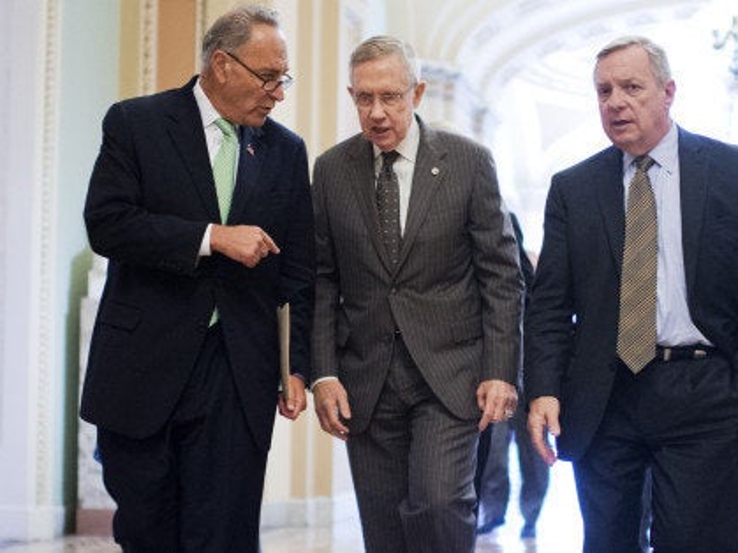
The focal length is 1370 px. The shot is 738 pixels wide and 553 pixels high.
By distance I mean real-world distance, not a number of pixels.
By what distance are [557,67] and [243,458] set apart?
1898 centimetres

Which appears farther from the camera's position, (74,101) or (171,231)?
(74,101)

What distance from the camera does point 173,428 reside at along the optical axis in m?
3.16

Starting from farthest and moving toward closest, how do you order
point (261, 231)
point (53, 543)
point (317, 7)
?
point (317, 7), point (53, 543), point (261, 231)

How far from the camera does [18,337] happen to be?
23.5ft

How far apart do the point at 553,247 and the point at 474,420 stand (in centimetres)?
49

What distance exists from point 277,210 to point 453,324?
0.56 m

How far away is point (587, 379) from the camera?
132 inches

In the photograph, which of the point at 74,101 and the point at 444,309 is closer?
the point at 444,309

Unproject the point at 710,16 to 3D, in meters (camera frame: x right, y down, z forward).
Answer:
(3.58, -2.72, 14.33)

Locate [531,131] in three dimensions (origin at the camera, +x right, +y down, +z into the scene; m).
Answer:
(2.71, -2.43, 22.94)

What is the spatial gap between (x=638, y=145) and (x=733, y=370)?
23.7 inches

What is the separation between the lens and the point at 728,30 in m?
14.0

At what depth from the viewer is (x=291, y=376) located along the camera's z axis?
11.0 feet

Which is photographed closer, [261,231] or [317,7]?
[261,231]

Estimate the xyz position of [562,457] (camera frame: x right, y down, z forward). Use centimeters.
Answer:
(49, 45, 344)

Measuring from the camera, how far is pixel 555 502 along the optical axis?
1059cm

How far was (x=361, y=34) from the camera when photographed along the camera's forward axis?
9.52 m

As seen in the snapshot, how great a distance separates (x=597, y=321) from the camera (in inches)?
133

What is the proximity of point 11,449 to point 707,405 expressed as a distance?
189 inches

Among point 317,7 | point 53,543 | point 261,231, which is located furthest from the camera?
point 317,7

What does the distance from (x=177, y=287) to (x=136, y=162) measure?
1.03 feet

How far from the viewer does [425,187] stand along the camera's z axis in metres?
3.56
